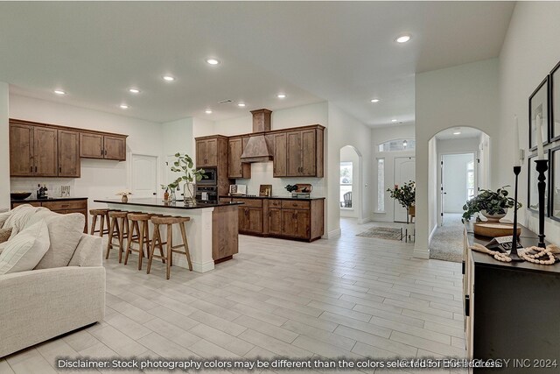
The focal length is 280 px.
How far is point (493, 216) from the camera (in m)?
2.438
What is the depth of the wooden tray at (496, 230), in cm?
207.0
